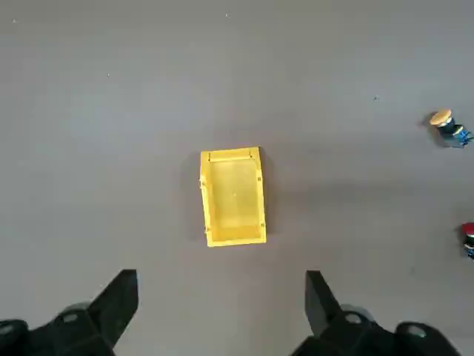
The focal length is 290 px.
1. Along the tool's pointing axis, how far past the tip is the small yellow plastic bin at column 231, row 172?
0.446 m in the pointing direction.
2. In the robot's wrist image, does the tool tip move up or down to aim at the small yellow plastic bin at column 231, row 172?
Move up in the image.
